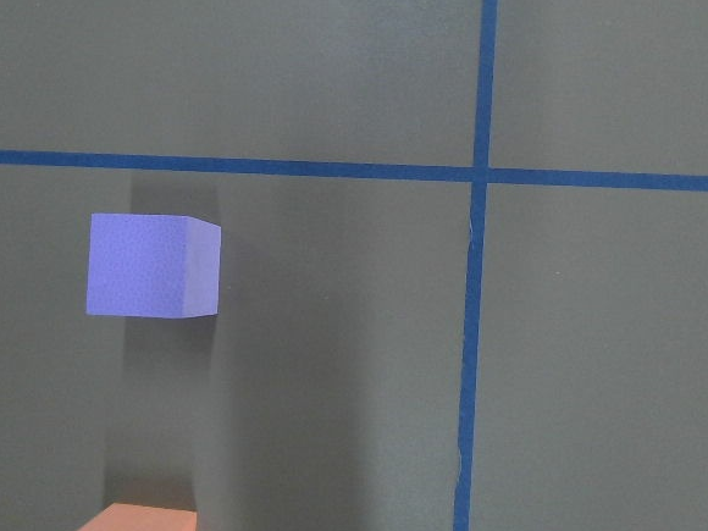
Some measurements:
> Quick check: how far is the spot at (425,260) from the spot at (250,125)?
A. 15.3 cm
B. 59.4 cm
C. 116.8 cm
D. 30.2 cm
A
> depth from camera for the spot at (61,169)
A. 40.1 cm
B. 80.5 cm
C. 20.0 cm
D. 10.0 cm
A
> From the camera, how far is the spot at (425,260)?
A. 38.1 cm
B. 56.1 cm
A
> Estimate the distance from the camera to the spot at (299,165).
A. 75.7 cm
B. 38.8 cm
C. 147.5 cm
B
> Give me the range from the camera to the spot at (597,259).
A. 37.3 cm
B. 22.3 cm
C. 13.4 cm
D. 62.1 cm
A
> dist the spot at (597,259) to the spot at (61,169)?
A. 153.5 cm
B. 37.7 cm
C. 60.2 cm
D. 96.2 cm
B
